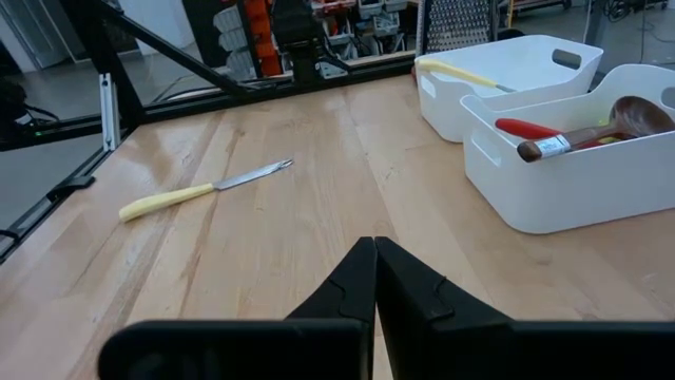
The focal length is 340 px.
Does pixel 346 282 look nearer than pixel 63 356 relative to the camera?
Yes

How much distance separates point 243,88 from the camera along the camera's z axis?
683mm

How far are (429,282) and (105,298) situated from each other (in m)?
0.333

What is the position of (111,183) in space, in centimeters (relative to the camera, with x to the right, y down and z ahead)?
(-33.3, -1.4, 49.4)

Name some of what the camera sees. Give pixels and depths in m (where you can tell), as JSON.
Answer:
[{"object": "wooden spoon", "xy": [591, 132], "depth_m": 0.253}, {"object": "pale-handled utensil", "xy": [464, 74]}]

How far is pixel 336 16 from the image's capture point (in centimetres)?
216.3

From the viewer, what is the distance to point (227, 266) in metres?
0.311

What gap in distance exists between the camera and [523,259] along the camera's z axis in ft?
0.873

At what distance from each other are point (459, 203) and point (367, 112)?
280mm

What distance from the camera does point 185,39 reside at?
4.197 m

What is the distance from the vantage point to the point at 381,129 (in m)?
0.502

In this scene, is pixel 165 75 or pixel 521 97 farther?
pixel 165 75

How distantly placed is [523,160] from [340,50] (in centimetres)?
218.6

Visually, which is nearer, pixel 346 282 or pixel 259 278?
pixel 346 282

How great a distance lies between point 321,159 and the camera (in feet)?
1.488

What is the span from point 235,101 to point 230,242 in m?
0.432

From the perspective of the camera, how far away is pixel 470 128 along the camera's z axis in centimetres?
31.8

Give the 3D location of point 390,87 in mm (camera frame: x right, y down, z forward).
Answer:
(100, -203, 652)
